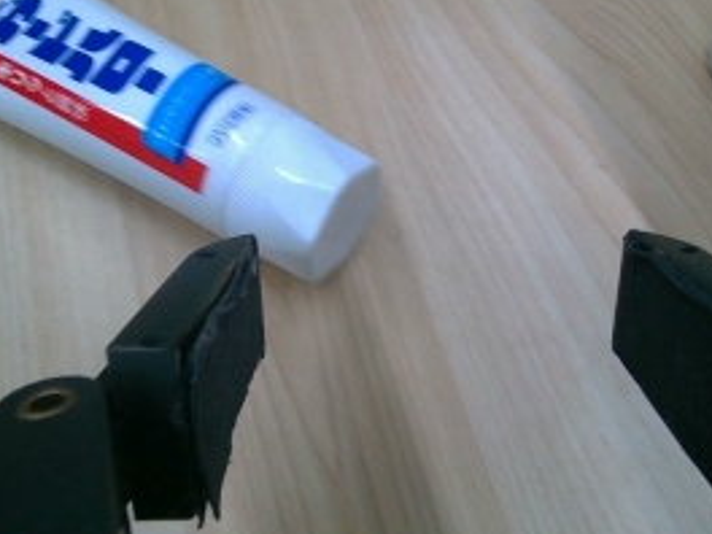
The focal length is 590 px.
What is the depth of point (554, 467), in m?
0.16
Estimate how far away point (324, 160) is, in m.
0.14
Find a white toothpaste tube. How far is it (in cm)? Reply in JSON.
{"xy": [33, 52], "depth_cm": 16.5}
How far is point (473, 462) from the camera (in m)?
0.15
